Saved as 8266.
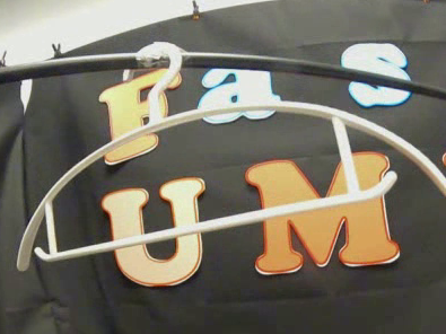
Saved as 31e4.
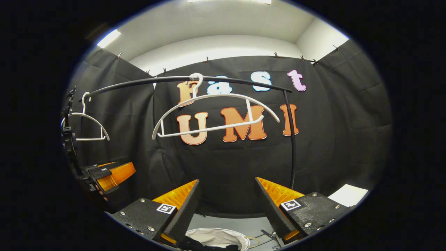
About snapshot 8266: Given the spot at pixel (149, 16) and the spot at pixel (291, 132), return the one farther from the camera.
the spot at pixel (149, 16)

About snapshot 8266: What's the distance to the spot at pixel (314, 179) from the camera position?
around 928 mm

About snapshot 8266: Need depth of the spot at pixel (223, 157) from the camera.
around 1020 mm

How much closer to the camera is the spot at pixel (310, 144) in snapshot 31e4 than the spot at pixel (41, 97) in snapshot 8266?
418 mm

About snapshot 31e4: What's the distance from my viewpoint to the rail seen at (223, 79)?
around 338 mm

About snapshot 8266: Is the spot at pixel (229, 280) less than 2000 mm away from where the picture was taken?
yep

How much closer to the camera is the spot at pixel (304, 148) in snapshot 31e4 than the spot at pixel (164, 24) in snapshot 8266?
393 mm

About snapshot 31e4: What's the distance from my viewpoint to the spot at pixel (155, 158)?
around 863 mm

